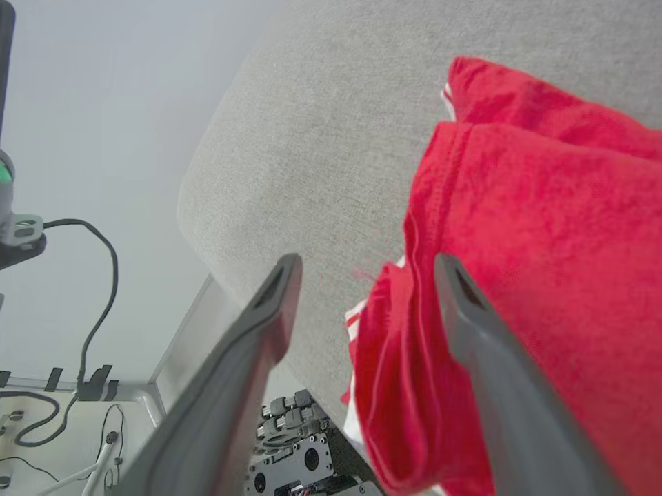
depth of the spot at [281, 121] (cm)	33
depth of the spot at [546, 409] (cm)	6
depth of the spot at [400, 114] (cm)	22
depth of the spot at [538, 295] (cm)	12
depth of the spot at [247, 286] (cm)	28
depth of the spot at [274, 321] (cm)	9
